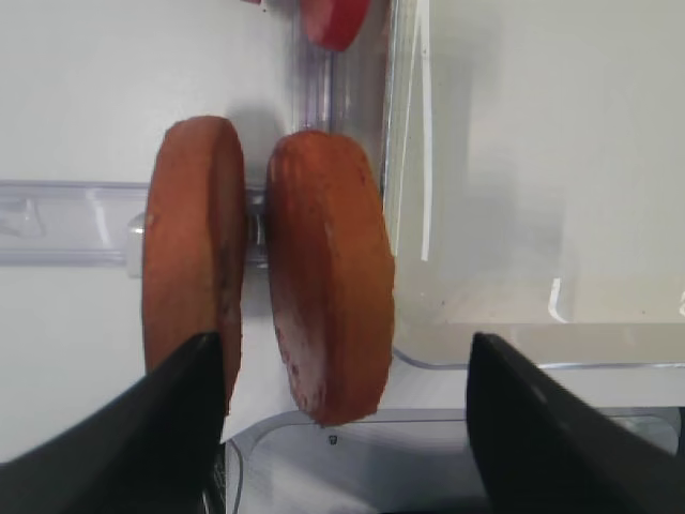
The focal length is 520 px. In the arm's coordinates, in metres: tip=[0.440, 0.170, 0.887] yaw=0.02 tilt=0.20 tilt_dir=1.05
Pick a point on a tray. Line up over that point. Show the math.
Tray: pixel (535, 214)
Where the gripper would land: (342, 334)
Gap right in the image ≈ 0.097 m
Gap up in the image ≈ 0.012 m
Image right, in the arm's axes = (cos(yaw), sin(yaw)) = (cos(0.02), sin(0.02)) = (1.000, 0.020)
Image up, in the arm's axes = (-sin(yaw), cos(yaw)) = (-0.020, 1.000)
Move = gap right × image right + gap up × image up = 0.097 × (1.000, 0.020) + 0.012 × (-0.020, 1.000) = (0.097, 0.014) m
Target = tip + move = (0.440, 0.170) + (0.097, 0.014) = (0.537, 0.184) m
Distance to move = √(0.097² + 0.014²) = 0.098 m
Lined up to begin with (within 0.02 m)? 0.098 ≥ 0.02, so no
